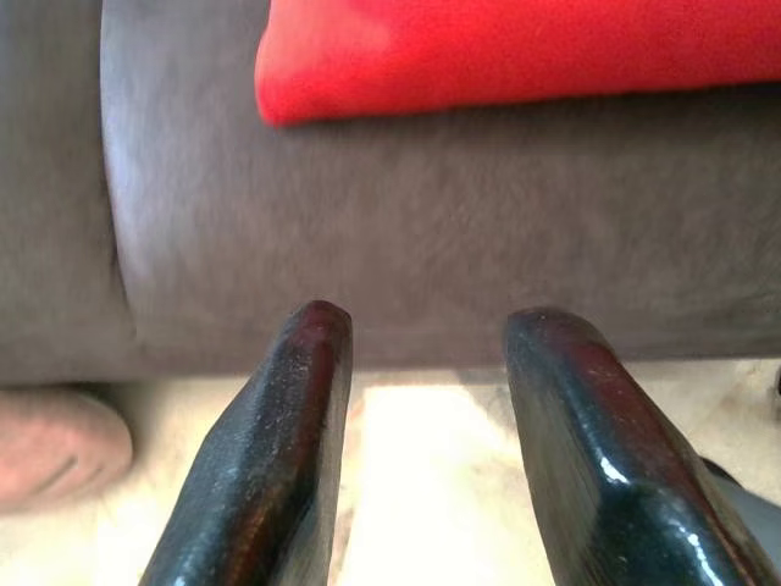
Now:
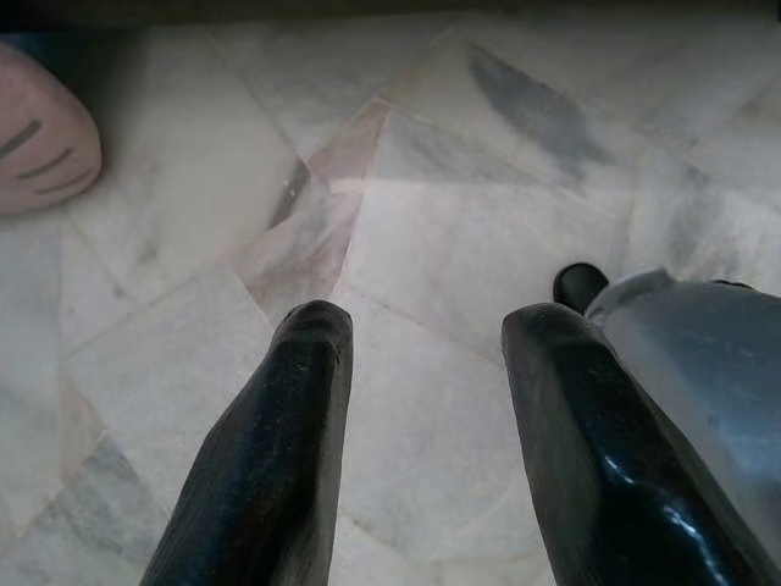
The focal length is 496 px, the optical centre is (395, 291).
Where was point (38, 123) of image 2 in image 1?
[76, 452]
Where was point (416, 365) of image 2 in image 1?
out of view
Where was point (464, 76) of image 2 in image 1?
[447, 379]
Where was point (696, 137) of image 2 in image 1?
hidden
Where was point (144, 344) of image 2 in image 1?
out of view
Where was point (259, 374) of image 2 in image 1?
on the gripper
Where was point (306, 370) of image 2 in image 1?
on the gripper
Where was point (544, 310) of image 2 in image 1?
on the gripper
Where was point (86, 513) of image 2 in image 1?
out of view
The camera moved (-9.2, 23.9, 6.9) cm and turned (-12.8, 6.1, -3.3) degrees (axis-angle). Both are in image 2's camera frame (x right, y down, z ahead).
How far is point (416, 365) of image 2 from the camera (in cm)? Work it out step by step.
In image 1: out of view, so can't triangulate
Depth by eye ~ 63.4 cm
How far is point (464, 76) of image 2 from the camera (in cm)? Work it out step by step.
In image 1: (447, 379)
Lens distortion: small
With the camera's turn undone = (447, 379) rotated by (12.8, -6.1, 3.3) degrees = (392, 268)
Disparity in y = 268 - 76 = 192 px
Pixels from centre = 268 - 291 = -23 px
Depth = (focal length * move down - pixels from centre * move ahead) / disparity = (496 * 23.9 - (-23) * 6.9) / 192 = (11854.4 - (-158.7)) / 192 = 12013.1 / 192 = 62.6 cm
